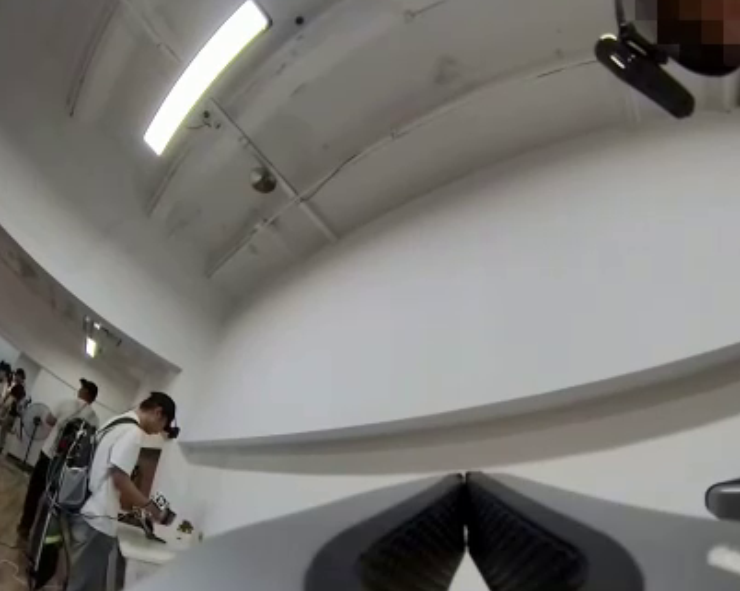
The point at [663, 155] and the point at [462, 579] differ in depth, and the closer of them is the point at [462, 579].
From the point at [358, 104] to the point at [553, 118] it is 127.0 cm.
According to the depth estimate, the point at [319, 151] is 211.2 cm from the camera.
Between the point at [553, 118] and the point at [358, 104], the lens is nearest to the point at [553, 118].
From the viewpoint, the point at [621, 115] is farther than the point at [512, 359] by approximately 41.8 cm.
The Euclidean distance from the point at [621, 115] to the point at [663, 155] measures 55.0 cm.
